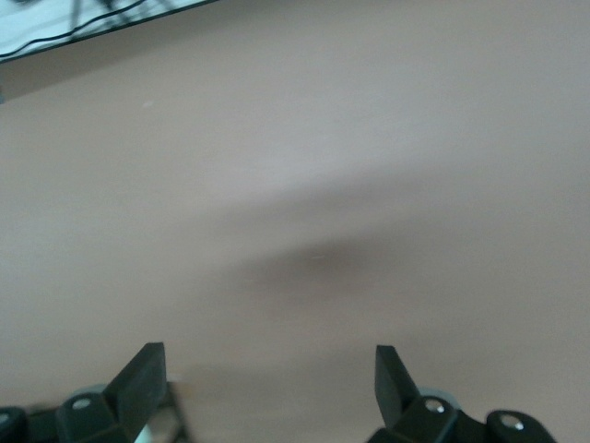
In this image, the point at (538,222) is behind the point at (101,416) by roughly 31.5 cm.
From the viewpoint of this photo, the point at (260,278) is 44.6 cm away.
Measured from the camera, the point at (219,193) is 43.4 cm away.
